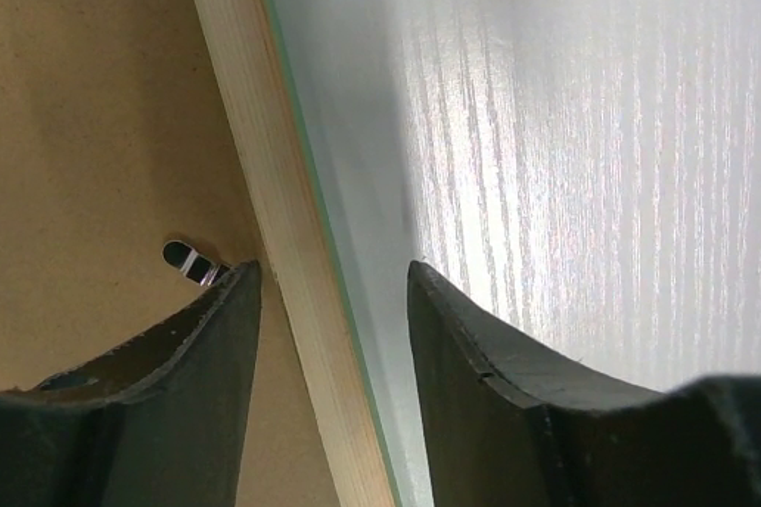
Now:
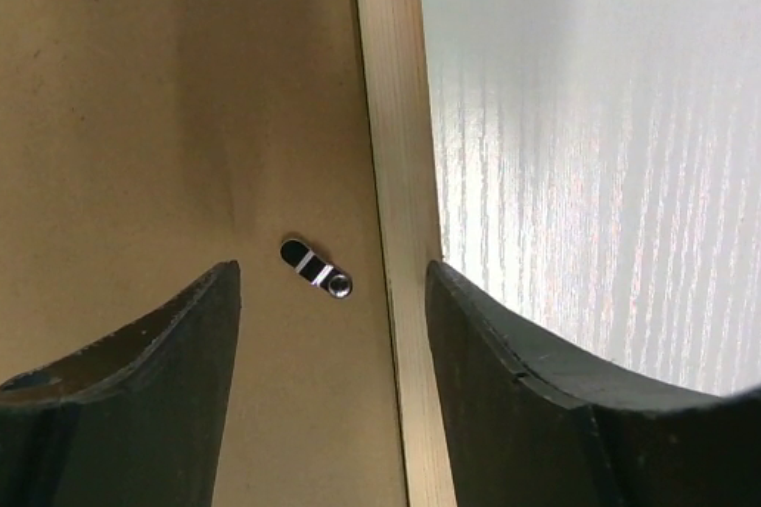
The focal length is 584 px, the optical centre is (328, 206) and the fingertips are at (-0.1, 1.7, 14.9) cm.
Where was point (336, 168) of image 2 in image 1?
[206, 161]
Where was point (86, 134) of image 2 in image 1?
out of view
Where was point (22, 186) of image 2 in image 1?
out of view
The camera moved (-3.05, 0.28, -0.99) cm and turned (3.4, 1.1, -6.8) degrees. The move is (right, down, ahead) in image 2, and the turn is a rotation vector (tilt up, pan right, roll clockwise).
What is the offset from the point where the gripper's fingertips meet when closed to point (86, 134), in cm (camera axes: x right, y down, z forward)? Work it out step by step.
Same point in image 1: out of view, so can't triangulate
Depth ≈ 15.3 cm
Right of the camera = (x - centre x) · depth / focal length = (86 - 328) · 15.3 / 584 = -6.3 cm
Down from the camera = (y - centre y) · depth / focal length = (134 - 206) · 15.3 / 584 = -1.9 cm
Offset = (right, down, depth) - fingertips = (-6.3, -1.9, 15.3) - (-0.1, 1.7, 14.9) = (-6.2, -3.6, 0.4) cm
Would closing now pinch that exact spot? no
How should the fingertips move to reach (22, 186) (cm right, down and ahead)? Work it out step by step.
Same point in image 1: out of view, so can't triangulate
Depth ≈ 15.6 cm
Right of the camera = (x - centre x) · depth / focal length = (22 - 328) · 15.6 / 584 = -8.2 cm
Down from the camera = (y - centre y) · depth / focal length = (186 - 206) · 15.6 / 584 = -0.5 cm
Offset = (right, down, depth) - fingertips = (-8.2, -0.5, 15.6) - (-0.1, 1.7, 14.9) = (-8.1, -2.2, 0.7) cm
Would closing now pinch that exact spot? no
